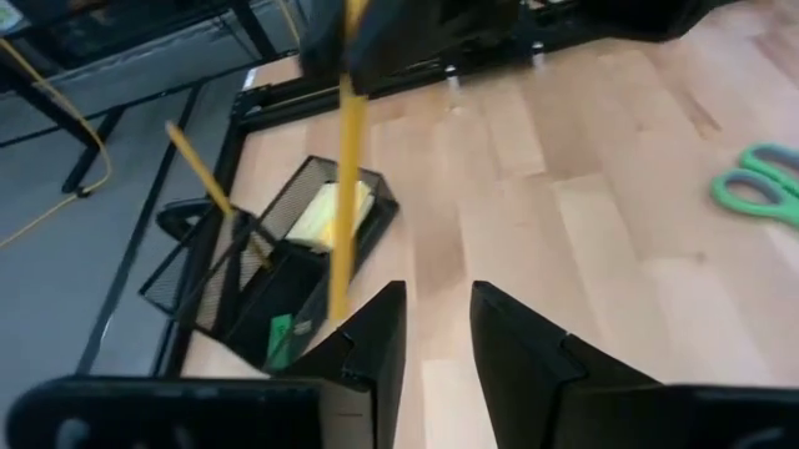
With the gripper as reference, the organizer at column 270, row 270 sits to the left.
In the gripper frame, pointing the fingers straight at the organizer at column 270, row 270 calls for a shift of 0.140 m to the left and 0.117 m down.
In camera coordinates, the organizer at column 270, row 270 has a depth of 0.393 m.
